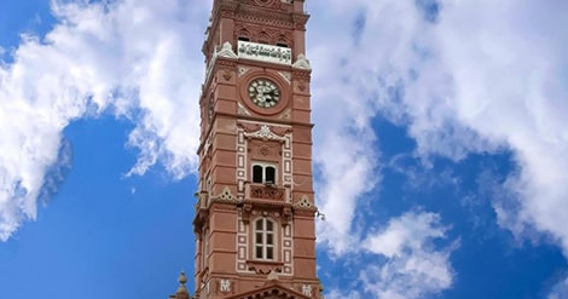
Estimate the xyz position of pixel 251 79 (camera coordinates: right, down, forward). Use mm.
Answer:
(-1773, -3872, 45108)

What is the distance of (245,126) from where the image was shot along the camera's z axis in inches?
1728

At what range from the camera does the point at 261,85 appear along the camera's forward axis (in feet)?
148

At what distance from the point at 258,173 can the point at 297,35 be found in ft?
29.2

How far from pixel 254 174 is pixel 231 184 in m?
1.50

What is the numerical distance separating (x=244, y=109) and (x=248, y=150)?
2366 mm

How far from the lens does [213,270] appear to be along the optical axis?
40357 mm

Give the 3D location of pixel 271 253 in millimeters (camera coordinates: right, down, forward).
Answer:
(-655, 5328, 41852)

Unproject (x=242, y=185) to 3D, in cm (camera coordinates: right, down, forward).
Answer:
(-218, 189, 4258)

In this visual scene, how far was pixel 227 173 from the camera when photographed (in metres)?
42.6

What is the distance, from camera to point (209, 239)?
4196cm

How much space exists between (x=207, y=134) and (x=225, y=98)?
3368 millimetres

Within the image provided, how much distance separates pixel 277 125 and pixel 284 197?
4223 millimetres

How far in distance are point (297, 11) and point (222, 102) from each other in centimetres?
774

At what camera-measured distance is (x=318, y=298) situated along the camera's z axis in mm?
40687

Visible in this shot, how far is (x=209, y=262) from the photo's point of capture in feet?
135

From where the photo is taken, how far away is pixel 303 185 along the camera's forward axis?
43.5m

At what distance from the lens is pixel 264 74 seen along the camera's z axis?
4540 cm
